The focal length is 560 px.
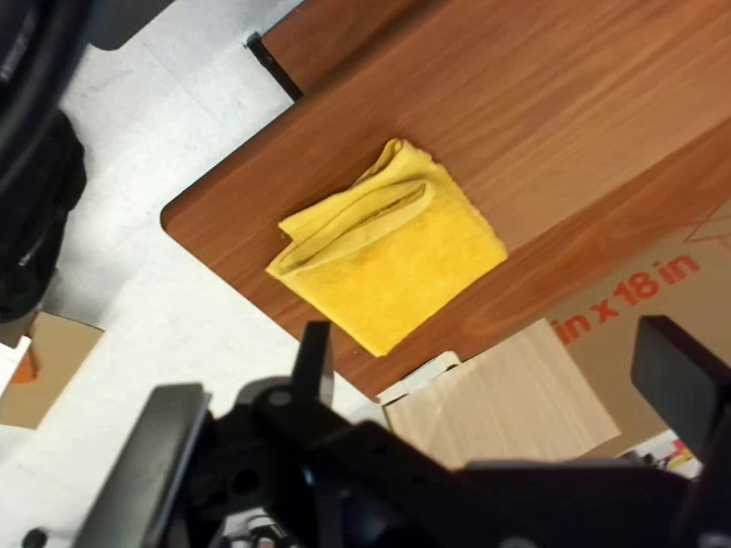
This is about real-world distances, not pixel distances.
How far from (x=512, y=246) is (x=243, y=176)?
280 millimetres

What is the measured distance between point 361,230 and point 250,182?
0.337 feet

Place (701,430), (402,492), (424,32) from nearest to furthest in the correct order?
1. (402,492)
2. (701,430)
3. (424,32)

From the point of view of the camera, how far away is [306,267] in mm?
511

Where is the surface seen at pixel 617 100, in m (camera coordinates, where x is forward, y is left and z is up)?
(0.472, -0.217, 0.149)

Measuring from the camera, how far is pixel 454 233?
1.752 feet

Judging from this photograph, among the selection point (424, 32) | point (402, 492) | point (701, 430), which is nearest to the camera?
point (402, 492)

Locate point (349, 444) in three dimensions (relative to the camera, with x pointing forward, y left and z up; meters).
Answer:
(0.094, 0.003, -0.029)

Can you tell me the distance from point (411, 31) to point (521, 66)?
0.313 ft

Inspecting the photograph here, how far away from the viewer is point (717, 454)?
8.7cm

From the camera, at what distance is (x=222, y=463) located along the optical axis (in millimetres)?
109

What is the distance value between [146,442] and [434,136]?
0.413m

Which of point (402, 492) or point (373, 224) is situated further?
point (373, 224)

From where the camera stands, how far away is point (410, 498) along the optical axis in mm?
81

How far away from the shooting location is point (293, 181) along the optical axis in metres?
0.487

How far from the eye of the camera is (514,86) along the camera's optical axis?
45.5 cm

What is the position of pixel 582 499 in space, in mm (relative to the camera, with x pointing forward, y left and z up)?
(87, -34, -36)

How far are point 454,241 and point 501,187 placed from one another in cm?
6.8

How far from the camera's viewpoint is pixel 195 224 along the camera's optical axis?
49.6 cm

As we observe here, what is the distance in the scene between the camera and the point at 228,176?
475 mm

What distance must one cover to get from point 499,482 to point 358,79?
1.309ft

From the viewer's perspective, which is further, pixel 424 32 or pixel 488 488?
pixel 424 32

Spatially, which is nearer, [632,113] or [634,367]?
[634,367]
